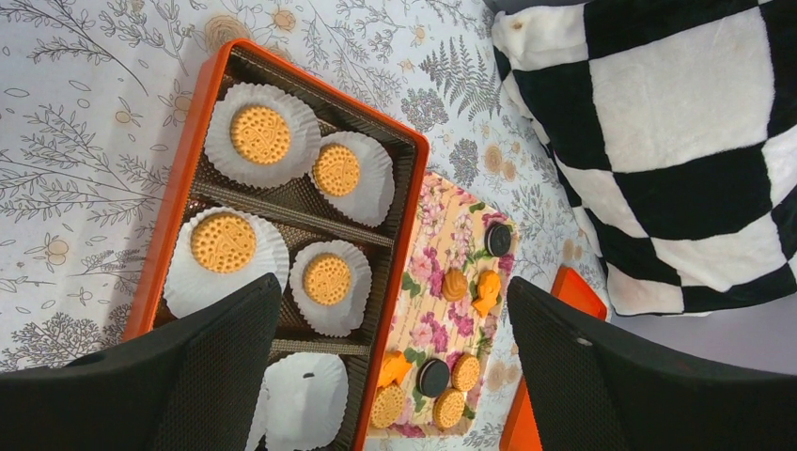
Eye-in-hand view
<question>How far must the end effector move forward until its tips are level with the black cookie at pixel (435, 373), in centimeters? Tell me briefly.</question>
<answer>Estimated 9.7 centimetres.</answer>
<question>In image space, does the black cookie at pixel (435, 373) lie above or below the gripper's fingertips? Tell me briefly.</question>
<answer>In the picture, the black cookie at pixel (435, 373) is below the gripper's fingertips.</answer>
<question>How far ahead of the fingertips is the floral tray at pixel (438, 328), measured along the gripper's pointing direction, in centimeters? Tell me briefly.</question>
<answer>14.5 centimetres or so.</answer>
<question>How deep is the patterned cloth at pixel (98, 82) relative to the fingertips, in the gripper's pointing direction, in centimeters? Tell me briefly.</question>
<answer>16.9 centimetres.</answer>
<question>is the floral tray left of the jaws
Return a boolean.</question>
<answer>False</answer>
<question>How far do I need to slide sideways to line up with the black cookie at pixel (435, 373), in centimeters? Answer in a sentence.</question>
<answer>That's 4.4 centimetres right.</answer>
